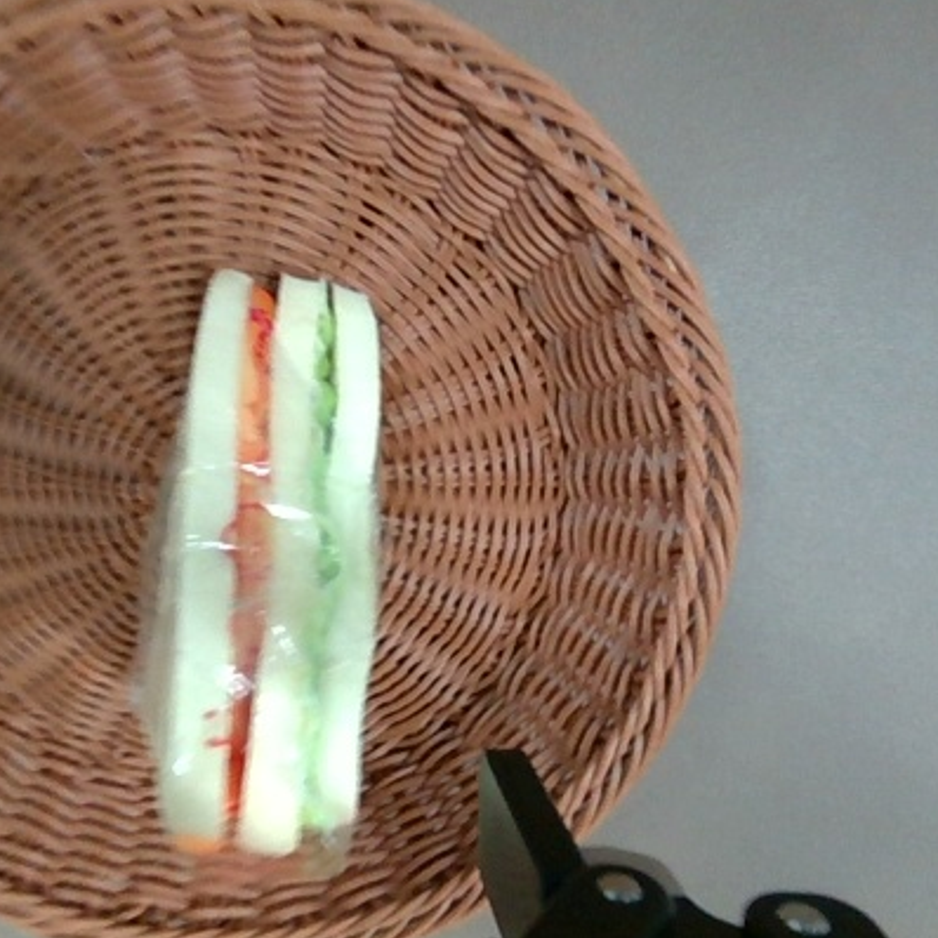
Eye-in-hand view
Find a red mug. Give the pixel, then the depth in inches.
I can't find the red mug in this picture.
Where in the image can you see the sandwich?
x=260, y=576
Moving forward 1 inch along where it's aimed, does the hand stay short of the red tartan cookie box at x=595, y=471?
There isn't a red tartan cookie box in this view.
